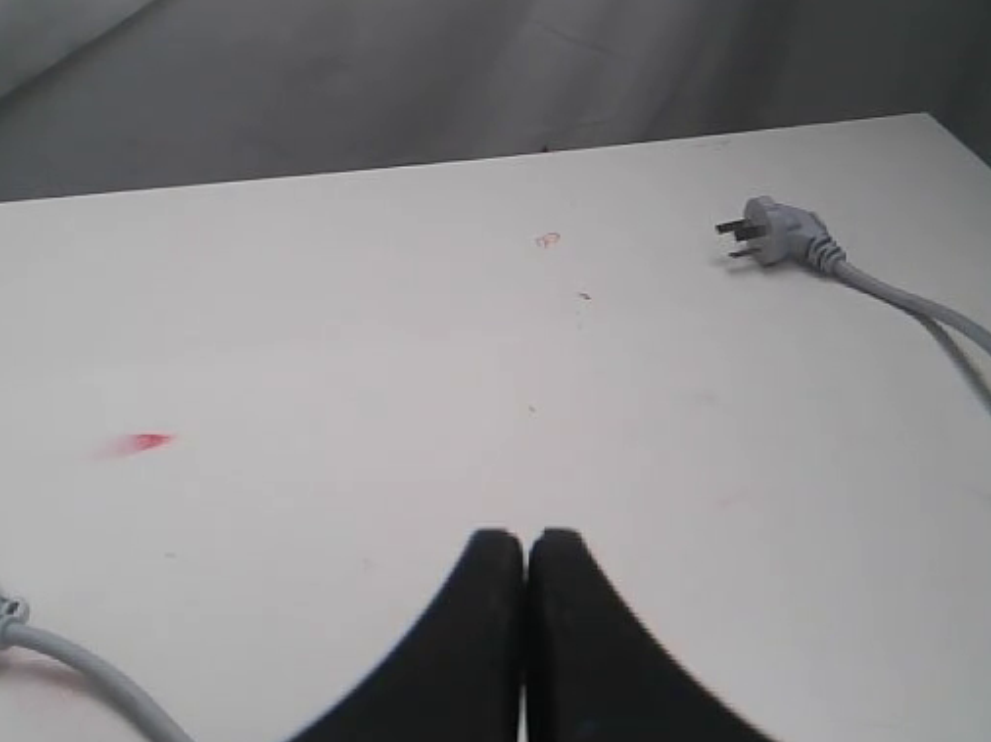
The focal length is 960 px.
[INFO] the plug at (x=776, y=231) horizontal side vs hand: Right.
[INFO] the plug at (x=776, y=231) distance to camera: 19.9 inches.
